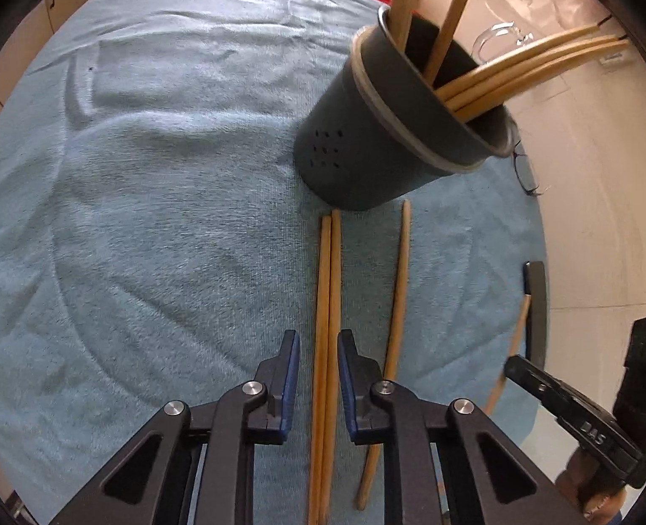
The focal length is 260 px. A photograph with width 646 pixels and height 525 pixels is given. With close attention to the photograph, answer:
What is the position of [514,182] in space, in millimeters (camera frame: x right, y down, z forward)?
(267, -114, 276)

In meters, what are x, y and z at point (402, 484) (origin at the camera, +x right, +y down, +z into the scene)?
(0.018, 0.049, 0.040)

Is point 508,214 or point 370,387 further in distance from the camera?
point 508,214

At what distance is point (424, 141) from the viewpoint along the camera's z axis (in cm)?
8.0

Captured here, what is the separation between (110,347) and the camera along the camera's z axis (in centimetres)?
9.6

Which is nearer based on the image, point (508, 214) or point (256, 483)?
point (256, 483)

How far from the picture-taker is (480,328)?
0.666 feet

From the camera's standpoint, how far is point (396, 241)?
17.3 centimetres

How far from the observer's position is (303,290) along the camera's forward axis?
14.3cm

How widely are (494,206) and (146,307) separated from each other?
320 mm

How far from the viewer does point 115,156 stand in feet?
0.347

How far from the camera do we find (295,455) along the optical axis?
0.126 metres

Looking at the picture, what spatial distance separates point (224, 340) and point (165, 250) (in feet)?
0.184

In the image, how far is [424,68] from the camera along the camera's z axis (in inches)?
3.83

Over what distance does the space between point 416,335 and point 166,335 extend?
0.159 m

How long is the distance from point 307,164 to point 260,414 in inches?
4.86

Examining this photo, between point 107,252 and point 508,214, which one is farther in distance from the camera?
point 508,214

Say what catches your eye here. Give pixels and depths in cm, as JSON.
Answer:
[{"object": "single chopstick", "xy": [394, 310], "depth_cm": 16.3}, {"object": "dark round utensil holder", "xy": [388, 129], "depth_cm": 8.4}, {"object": "blue towel", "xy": [152, 201], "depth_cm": 11.5}]
